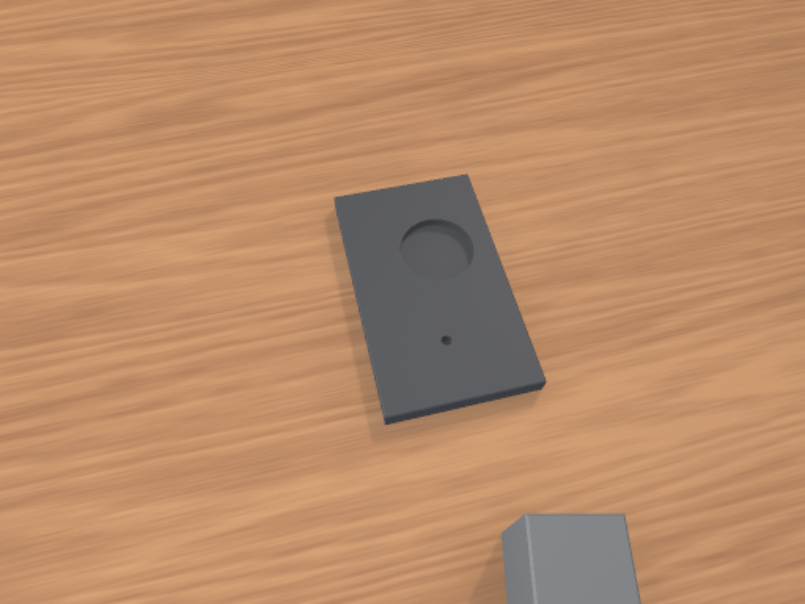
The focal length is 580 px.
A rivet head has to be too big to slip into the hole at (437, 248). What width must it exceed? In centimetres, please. 3.3cm
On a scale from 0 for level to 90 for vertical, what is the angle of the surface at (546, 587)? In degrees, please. 0°
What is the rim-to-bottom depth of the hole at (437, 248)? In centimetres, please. 0.5cm
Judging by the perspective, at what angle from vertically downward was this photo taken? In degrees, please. 29°
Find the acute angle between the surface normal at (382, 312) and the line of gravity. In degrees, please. 0°
